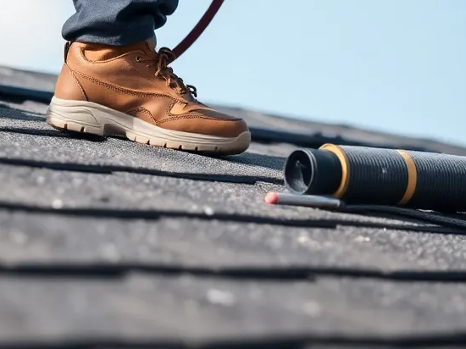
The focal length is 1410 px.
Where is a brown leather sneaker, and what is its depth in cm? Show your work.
Location: (139, 101)
Edge pixels: (60, 74), (250, 138)
Span in pixels = sqrt((250 - 60)**2 + (138 - 74)**2) = 200 px
Actual span ~ 29.1 cm
Depth = focal length * actual span / span in pixels = 1410 * 29.1 / 200 = 205.2 cm
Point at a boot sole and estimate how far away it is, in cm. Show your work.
Location: (136, 129)
Edge pixels: (48, 110), (246, 149)
Span in pixels = sqrt((246 - 48)**2 + (149 - 110)**2) = 202 px
Actual span ~ 29.4 cm
Depth = focal length * actual span / span in pixels = 1410 * 29.4 / 202 = 205.2 cm
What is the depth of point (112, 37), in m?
2.04
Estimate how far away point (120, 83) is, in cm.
204.6
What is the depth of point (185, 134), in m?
2.04
